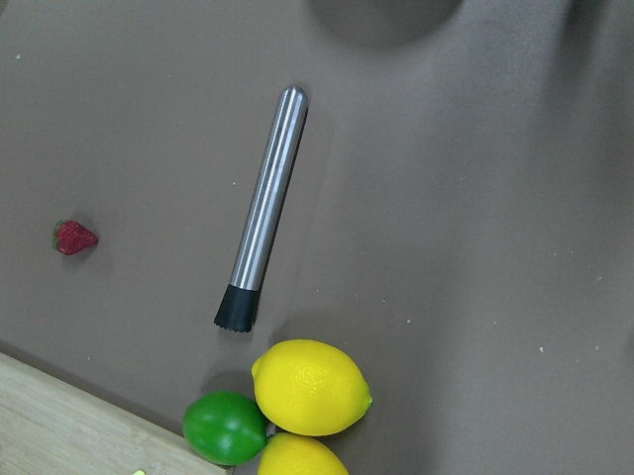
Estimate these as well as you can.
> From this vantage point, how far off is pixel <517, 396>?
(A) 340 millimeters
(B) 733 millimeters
A
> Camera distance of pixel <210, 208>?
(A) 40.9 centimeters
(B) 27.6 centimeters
A
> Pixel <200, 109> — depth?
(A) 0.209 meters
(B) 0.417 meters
B
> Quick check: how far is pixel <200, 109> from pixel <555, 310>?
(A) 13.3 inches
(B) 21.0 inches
A
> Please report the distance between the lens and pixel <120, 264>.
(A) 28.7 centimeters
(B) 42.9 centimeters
B
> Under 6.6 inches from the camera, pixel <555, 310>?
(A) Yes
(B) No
B
